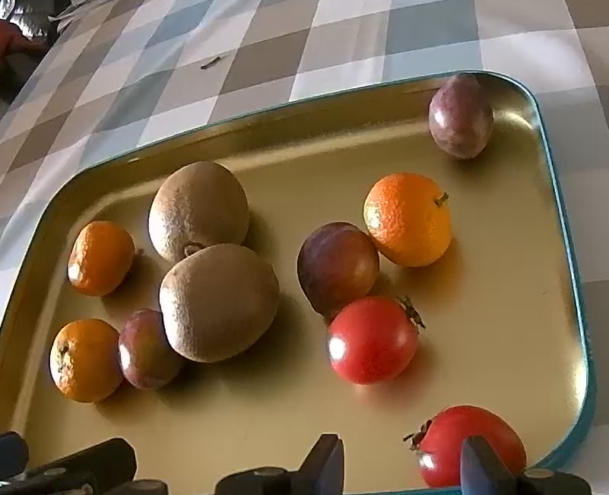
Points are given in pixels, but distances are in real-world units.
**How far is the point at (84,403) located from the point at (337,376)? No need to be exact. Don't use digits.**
fourteen centimetres

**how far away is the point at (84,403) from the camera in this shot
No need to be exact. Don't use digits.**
twenty-seven centimetres

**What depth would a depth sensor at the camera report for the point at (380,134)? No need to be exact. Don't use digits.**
thirty-one centimetres

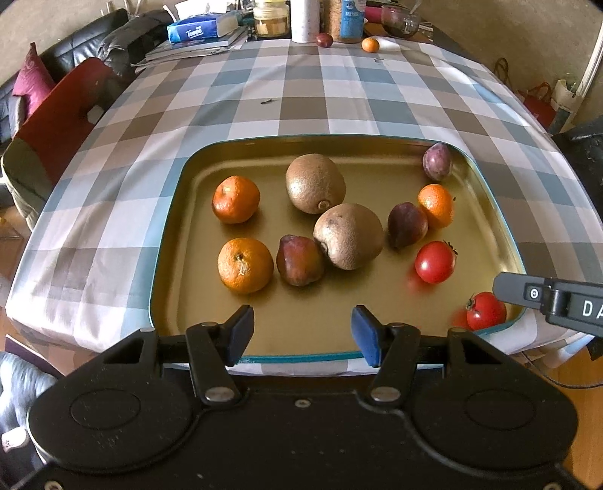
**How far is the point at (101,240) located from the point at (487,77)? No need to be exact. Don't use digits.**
eighty-two centimetres

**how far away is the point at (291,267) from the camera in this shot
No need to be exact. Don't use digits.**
twenty-one centimetres

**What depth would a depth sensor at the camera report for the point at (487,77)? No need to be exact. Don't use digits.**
forty-nine centimetres

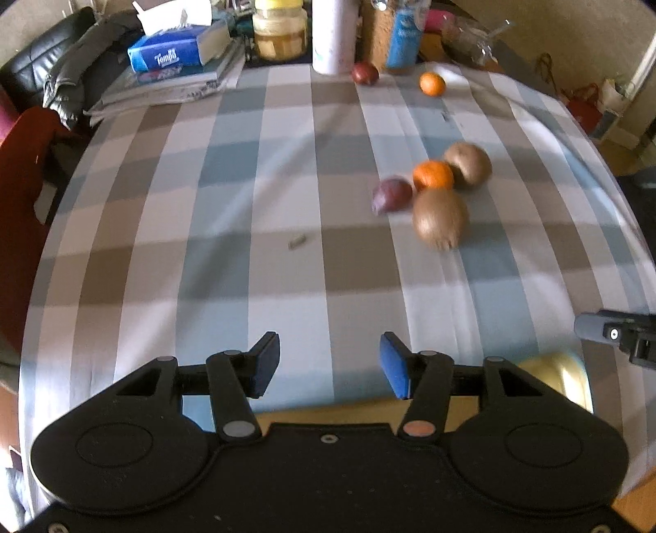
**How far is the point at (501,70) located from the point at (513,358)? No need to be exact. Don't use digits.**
fifty-three centimetres

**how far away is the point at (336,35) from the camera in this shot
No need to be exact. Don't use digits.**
thirty-four centimetres

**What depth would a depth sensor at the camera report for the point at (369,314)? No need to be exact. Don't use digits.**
twenty-four centimetres

